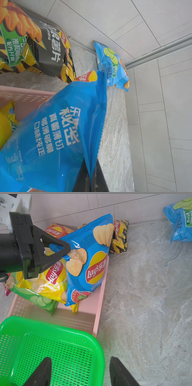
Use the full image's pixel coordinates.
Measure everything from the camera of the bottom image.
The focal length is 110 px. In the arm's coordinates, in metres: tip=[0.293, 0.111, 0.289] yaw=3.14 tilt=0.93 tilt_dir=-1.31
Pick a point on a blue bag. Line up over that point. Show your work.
Blue bag: at (91, 262)
Going straight down, the gripper lands at: (111, 354)
Gap right in the picture: about -0.011 m
Gap up in the picture: about 0.192 m
Picture right, in the arm's axes = (cos(yaw), sin(yaw)) = (cos(3.14), sin(3.14)) = (-1.000, 0.002)
Picture up, in the arm's axes = (-sin(yaw), cos(yaw)) = (-0.002, -1.000)
Move = gap right * picture right + gap up * picture up = -0.011 * (-1.000, 0.002) + 0.192 * (-0.002, -1.000) = (0.011, -0.192) m
Target = tip + move = (0.293, 0.111) + (0.011, -0.192) = (0.304, -0.081) m
Length of the move = sqrt(0.011^2 + (-0.192)^2) = 0.192 m
Lined up before moving (within 0.02 m)? 0.192 >= 0.02, so no
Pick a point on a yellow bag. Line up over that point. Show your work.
Yellow bag: at (47, 283)
Going straight down, the gripper lands at: (111, 354)
Gap right in the picture: about -0.164 m
Gap up in the picture: about 0.190 m
Picture right, in the arm's axes = (cos(yaw), sin(yaw)) = (cos(3.14), sin(3.14)) = (-1.000, 0.002)
Picture up, in the arm's axes = (-sin(yaw), cos(yaw)) = (-0.002, -1.000)
Move = gap right * picture right + gap up * picture up = -0.164 * (-1.000, 0.002) + 0.190 * (-0.002, -1.000) = (0.164, -0.190) m
Target = tip + move = (0.293, 0.111) + (0.164, -0.190) = (0.457, -0.079) m
Length of the move = sqrt(0.164^2 + (-0.190)^2) = 0.251 m
Lined up before moving (within 0.02 m)? 0.251 >= 0.02, so no
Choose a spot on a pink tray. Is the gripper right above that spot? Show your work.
Pink tray: at (81, 319)
Going straight down, the gripper lands at: (111, 354)
Gap right in the picture: about -0.097 m
Gap up in the picture: about 0.108 m
Picture right, in the arm's axes = (cos(yaw), sin(yaw)) = (cos(3.14), sin(3.14)) = (-1.000, 0.002)
Picture up, in the arm's axes = (-sin(yaw), cos(yaw)) = (-0.002, -1.000)
Move = gap right * picture right + gap up * picture up = -0.097 * (-1.000, 0.002) + 0.108 * (-0.002, -1.000) = (0.097, -0.108) m
Target = tip + move = (0.293, 0.111) + (0.097, -0.108) = (0.390, 0.003) m
Length of the move = sqrt(0.097^2 + (-0.108)^2) = 0.145 m
Lined up (within 0.02 m)? 0.145 >= 0.02, so no
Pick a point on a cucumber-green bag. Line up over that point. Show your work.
Cucumber-green bag: at (40, 301)
Going straight down, the gripper lands at: (111, 354)
Gap right in the picture: about -0.223 m
Gap up in the picture: about 0.160 m
Picture right, in the arm's axes = (cos(yaw), sin(yaw)) = (cos(3.14), sin(3.14)) = (-1.000, 0.002)
Picture up, in the arm's axes = (-sin(yaw), cos(yaw)) = (-0.002, -1.000)
Move = gap right * picture right + gap up * picture up = -0.223 * (-1.000, 0.002) + 0.160 * (-0.002, -1.000) = (0.223, -0.160) m
Target = tip + move = (0.293, 0.111) + (0.223, -0.160) = (0.516, -0.049) m
Length of the move = sqrt(0.223^2 + (-0.160)^2) = 0.274 m
Lined up before moving (within 0.02 m)? 0.274 >= 0.02, so no
